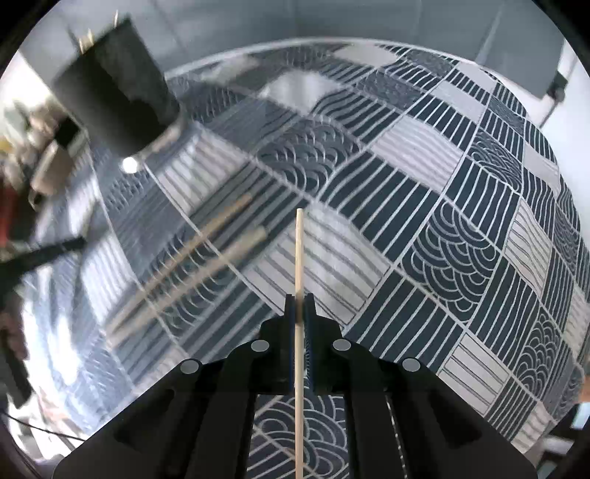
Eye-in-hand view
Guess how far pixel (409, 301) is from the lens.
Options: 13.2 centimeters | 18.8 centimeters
13.2 centimeters
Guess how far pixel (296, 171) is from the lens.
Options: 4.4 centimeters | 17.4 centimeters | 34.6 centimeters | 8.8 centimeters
17.4 centimeters
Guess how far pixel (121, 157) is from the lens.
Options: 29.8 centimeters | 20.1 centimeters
20.1 centimeters
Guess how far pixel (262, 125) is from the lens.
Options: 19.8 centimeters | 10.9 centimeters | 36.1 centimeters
19.8 centimeters
